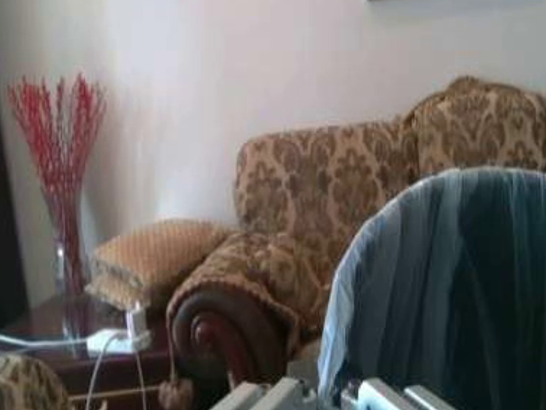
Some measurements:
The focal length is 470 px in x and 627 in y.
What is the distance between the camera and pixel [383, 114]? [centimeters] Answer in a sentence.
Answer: The camera sees pixel [383, 114] at a depth of 213.4 centimeters.
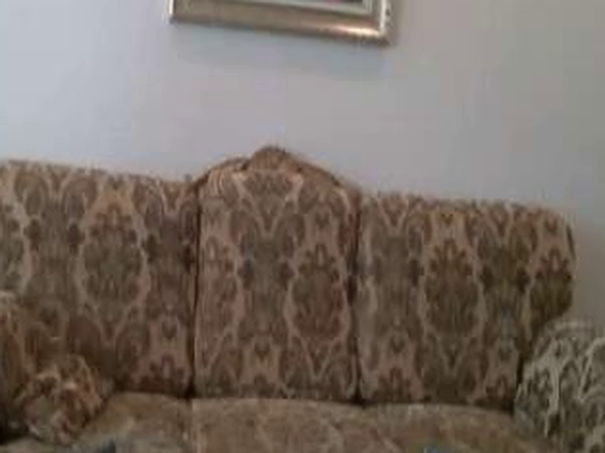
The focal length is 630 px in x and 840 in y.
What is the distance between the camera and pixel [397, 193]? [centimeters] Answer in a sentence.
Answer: The camera sees pixel [397, 193] at a depth of 219.7 centimeters.
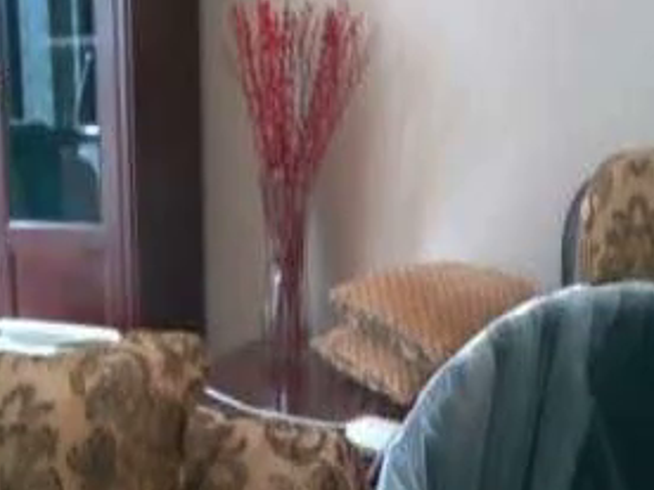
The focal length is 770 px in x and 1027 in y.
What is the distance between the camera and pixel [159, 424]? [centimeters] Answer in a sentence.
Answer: The camera sees pixel [159, 424] at a depth of 88.1 centimeters.
